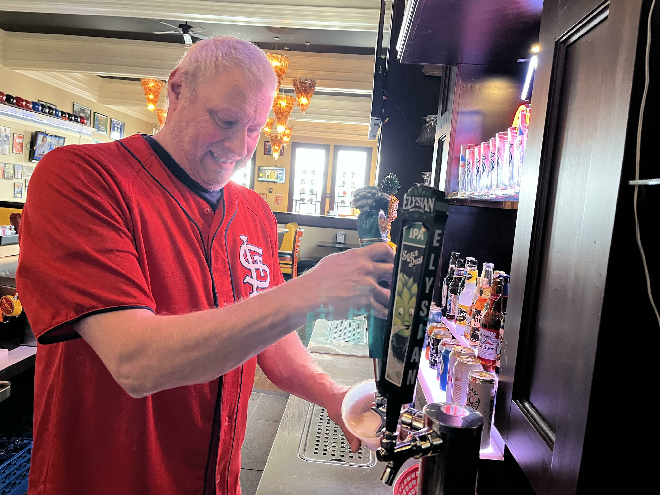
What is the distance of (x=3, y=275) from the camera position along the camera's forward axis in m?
2.42

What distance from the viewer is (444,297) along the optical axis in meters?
2.15

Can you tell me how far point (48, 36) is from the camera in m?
7.12

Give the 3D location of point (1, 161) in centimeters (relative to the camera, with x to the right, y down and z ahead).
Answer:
(-527, -137, 724)

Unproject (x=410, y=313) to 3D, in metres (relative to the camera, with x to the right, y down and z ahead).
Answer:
(0.08, 0.06, 0.44)

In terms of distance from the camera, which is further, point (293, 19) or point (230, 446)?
point (293, 19)

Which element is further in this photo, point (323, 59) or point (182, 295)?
point (323, 59)

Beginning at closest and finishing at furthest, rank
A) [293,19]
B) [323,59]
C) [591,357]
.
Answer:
[591,357] → [293,19] → [323,59]

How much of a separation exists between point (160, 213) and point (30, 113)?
799cm

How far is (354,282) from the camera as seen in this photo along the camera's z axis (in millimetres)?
592

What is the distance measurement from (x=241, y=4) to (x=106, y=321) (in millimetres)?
5414

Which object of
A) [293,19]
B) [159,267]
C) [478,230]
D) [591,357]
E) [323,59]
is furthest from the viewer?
[323,59]

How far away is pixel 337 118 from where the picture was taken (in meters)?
9.48

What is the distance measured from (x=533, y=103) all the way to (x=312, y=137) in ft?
38.2

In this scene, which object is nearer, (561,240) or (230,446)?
(561,240)

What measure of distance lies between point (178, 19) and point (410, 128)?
3824mm

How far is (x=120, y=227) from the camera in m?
0.89

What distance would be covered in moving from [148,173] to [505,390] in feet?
3.03

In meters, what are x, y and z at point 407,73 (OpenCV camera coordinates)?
(0.52, -1.16, 3.02)

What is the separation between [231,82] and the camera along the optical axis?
1.06m

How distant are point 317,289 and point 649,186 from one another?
42 centimetres

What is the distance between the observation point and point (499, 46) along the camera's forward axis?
1.65 meters

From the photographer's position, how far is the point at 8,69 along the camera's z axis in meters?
7.30
